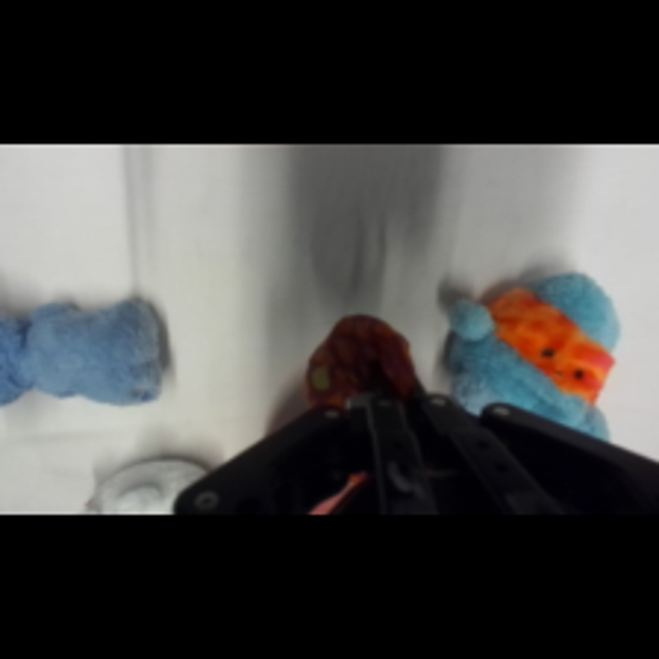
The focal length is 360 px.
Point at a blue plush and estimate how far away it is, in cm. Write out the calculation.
Position in the image: (107, 354)
Endpoints: (80, 313), (80, 395)
Size in the image = 395 - 313 = 82 px
True size: about 5.8 cm
Depth = focal length * true size / size in the image = 360 * 5.8 / 82 = 25.5 cm
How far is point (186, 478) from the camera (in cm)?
28.9
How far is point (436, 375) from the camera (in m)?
0.314
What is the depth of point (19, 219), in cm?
26.4
